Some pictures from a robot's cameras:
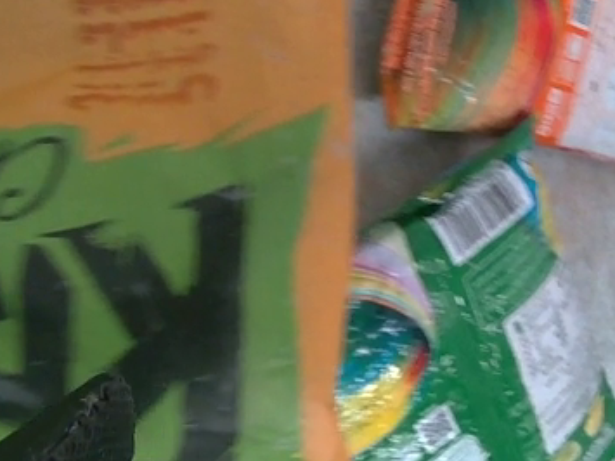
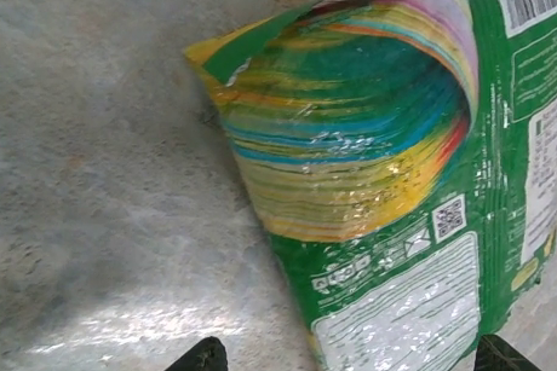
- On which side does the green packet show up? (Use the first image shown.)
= right
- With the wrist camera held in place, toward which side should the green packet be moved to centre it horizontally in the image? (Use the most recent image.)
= left
